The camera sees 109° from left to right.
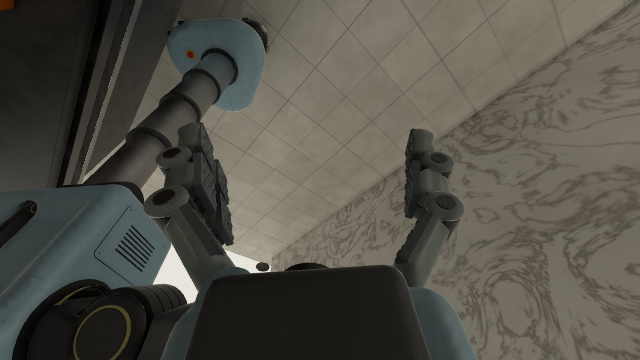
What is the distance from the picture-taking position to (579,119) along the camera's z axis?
4.230 ft

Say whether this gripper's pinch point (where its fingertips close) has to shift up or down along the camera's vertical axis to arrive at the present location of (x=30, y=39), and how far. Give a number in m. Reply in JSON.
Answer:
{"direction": "up", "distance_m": 0.356}

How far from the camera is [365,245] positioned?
200.9 centimetres

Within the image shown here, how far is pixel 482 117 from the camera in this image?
1.756 meters

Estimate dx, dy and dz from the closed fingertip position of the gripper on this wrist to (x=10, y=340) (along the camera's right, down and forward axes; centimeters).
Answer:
(-33.9, 19.9, 11.2)

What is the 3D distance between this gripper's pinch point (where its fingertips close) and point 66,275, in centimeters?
41.0

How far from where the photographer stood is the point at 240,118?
5.769 ft

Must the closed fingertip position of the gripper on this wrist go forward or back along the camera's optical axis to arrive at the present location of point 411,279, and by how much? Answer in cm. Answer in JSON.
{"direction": "back", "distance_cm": 6.9}

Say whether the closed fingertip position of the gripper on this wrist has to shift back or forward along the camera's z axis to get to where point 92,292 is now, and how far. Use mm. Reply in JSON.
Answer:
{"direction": "forward", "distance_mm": 203}

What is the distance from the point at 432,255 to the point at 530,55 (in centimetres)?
219.1

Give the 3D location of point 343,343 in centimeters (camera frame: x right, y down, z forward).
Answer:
(0.3, 2.0, 2.9)

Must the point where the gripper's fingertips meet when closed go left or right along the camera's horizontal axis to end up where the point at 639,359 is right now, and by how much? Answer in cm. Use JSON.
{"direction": "right", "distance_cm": 113.4}

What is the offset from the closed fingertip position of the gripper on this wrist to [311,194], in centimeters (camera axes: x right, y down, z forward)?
(-8.2, 16.8, 220.4)

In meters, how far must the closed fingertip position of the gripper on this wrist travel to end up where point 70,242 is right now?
0.417

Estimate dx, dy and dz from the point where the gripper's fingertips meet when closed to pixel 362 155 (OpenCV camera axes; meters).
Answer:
(0.382, -0.197, 1.903)

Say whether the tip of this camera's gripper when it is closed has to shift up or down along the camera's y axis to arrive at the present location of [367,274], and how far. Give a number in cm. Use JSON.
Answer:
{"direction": "down", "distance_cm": 3.5}

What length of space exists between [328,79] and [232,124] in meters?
0.807

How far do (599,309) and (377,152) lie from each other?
1.479 metres

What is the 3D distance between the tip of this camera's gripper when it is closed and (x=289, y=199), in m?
2.271

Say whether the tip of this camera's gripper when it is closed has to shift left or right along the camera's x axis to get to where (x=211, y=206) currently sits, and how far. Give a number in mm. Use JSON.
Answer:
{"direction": "left", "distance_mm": 42}
